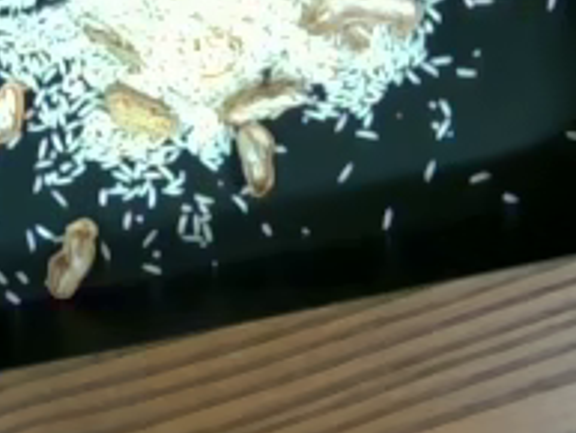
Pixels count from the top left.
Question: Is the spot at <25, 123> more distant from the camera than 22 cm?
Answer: yes

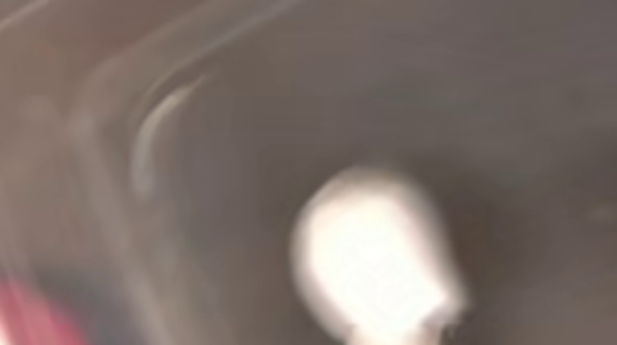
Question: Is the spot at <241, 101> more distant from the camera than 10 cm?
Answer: yes

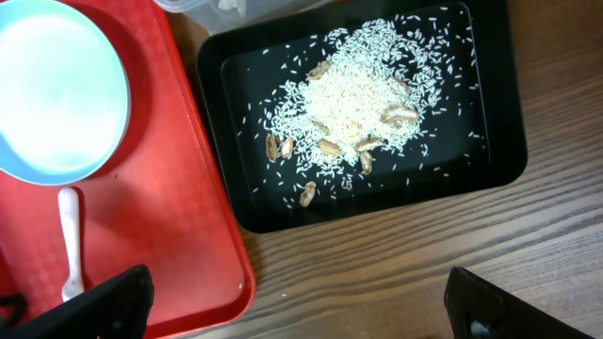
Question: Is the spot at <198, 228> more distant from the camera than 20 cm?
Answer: yes

